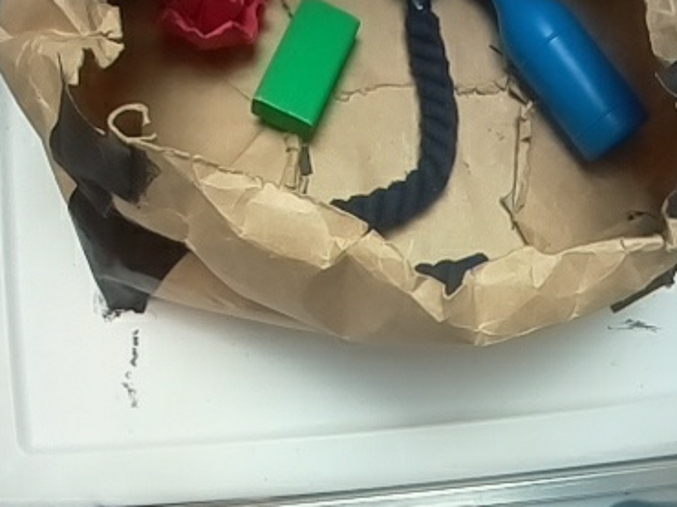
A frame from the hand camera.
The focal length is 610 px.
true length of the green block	2.5 inches
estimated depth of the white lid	11.5 inches
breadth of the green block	1.3 inches
